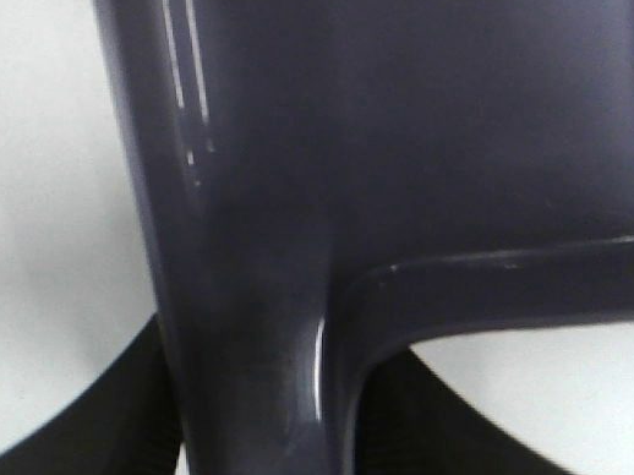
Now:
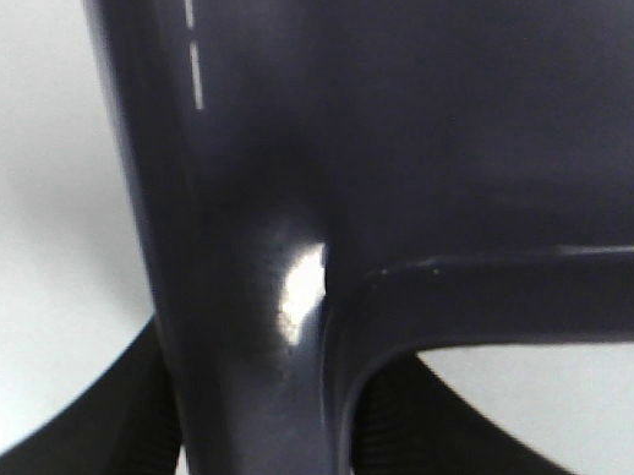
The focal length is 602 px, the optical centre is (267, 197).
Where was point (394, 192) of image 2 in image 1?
[481, 213]
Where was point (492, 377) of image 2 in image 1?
[518, 419]
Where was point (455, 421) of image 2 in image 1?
on the gripper
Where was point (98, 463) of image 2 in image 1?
on the gripper
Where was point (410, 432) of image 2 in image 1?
on the gripper
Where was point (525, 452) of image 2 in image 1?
on the gripper
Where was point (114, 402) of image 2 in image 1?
on the gripper
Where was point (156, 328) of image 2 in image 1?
on the gripper
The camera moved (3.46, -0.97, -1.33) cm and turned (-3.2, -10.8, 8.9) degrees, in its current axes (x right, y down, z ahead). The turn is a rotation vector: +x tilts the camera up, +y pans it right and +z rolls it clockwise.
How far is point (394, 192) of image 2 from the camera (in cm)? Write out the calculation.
In image 1: (481, 213)
Lens distortion: small
With the camera's turn undone = (481, 213) rotated by (3.2, 10.8, -8.9) degrees = (617, 134)
Disparity in x = 617 - 394 = 223 px
Pixels from centre = 617 - 267 = 350 px
Depth = (focal length * move right - pixels from centre * move ahead) / disparity = (602 * 3.46 - 350 * (-1.33)) / 223 = (2082.92 - (-465.5)) / 223 = 2548.42 / 223 = 11.4 cm
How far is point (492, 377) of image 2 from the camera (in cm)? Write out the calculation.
In image 1: (518, 419)
Lens distortion: small
With the camera's turn undone = (518, 419) rotated by (3.2, 10.8, -8.9) degrees = (691, 349)
Disparity in x = 691 - 492 = 199 px
Pixels from centre = 691 - 267 = 424 px
Depth = (focal length * move right - pixels from centre * move ahead) / disparity = (602 * 3.46 - 424 * (-1.33)) / 199 = (2082.92 - (-563.92)) / 199 = 2646.84 / 199 = 13.3 cm
